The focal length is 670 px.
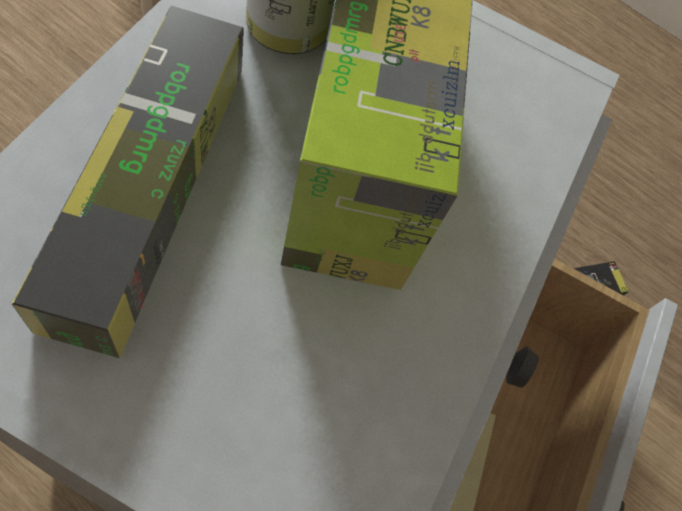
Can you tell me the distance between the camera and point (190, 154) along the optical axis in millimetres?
333

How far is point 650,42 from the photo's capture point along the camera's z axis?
7.077 feet

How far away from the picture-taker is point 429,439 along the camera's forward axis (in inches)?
12.63

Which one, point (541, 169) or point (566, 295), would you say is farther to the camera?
point (566, 295)

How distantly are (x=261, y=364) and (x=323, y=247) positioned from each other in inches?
2.53

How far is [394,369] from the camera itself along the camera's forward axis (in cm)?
33.4

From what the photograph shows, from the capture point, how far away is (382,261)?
328mm

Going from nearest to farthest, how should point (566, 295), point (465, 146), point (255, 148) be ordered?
point (255, 148)
point (465, 146)
point (566, 295)

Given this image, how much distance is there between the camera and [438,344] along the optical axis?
0.344m

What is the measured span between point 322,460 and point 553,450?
1.255ft

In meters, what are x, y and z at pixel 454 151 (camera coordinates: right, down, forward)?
(0.048, -0.043, 0.278)

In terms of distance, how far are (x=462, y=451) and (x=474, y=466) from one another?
281 mm

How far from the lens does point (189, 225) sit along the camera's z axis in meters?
0.351

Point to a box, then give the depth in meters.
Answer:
[383,125], 0.278 meters

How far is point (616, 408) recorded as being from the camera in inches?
21.65

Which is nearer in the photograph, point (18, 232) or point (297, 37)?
point (18, 232)

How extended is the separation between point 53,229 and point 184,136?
7.7 cm

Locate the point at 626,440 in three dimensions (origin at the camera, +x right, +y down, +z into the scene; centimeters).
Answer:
(22.0, 14.3, 51.2)
